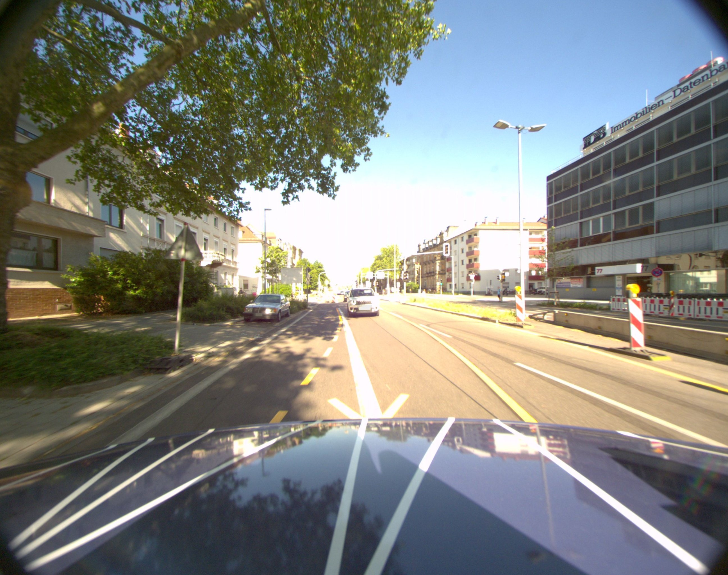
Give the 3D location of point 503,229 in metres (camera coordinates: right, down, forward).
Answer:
(29.67, -12.98, 54.89)

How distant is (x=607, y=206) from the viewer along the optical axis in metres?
27.6

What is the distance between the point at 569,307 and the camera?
2101 cm

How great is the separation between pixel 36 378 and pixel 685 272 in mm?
36607

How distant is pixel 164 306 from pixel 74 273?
4.15 metres

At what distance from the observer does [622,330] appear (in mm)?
6887

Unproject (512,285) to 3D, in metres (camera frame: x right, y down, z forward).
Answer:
(31.79, -1.14, 55.05)

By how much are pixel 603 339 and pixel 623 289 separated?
2741 cm

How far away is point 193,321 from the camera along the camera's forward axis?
477 inches

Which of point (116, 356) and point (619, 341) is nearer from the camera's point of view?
point (116, 356)

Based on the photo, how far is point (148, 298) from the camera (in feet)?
45.6

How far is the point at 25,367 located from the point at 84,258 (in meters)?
15.8

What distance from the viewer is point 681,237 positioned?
2157 cm

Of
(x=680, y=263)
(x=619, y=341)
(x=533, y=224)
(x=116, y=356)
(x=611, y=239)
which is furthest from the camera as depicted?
(x=533, y=224)

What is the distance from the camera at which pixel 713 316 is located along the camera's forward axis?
13.9 metres

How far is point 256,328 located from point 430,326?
7.76 metres

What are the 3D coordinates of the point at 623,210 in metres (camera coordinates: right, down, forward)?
(26.14, -8.06, 25.87)

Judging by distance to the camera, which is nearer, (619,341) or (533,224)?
(619,341)

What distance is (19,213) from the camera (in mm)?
4841

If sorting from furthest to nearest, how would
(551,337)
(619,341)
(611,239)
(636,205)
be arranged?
(611,239) > (636,205) > (551,337) > (619,341)

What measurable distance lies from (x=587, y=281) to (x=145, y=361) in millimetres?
39938

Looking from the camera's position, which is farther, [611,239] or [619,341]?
[611,239]

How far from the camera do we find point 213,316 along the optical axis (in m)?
12.3
